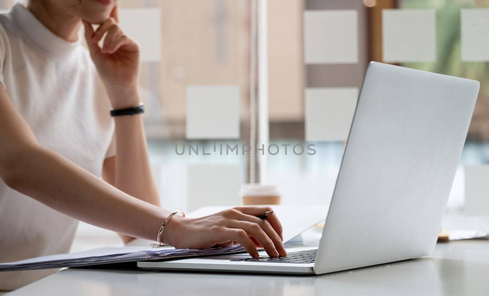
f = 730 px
[request] Give me a length estimate for the laptop. In m, please. No need to be exact.
[reply] 0.33
[request] Please give distance of the white document at pixel (284, 214) from the laptop keyboard at pixel (285, 260). In m, please. No need to be exact.
[reply] 0.29
[request] Guess how far the takeaway coffee cup is from the lens. In m, please. No need to be exact.
[reply] 1.38
[request] How distant is the takeaway coffee cup at pixel (259, 194) from the silver bracelet at pixel (165, 225) in m? No need to be exact.
[reply] 0.47
[request] Depth of the white document at pixel (284, 214) from the viewer in m? No need to be exact.
[reply] 1.13
